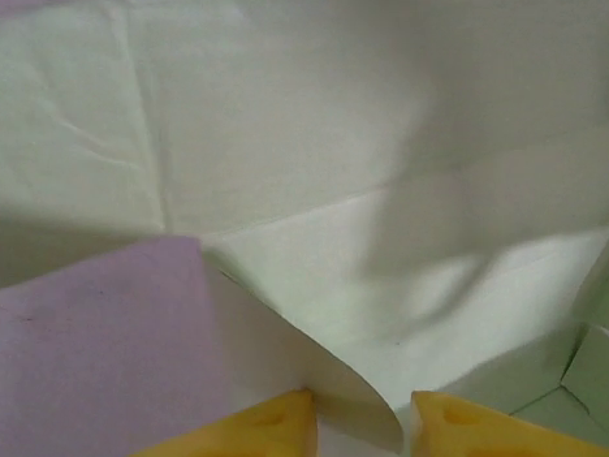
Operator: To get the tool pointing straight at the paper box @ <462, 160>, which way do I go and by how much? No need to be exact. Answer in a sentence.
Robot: Centering the claw on the paper box @ <462, 160> means moving it 2 cm to the right and 4 cm up.
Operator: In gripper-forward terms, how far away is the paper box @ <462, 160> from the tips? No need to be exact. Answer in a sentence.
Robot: The axial distance from the jaws to the paper box @ <462, 160> is 3 cm.
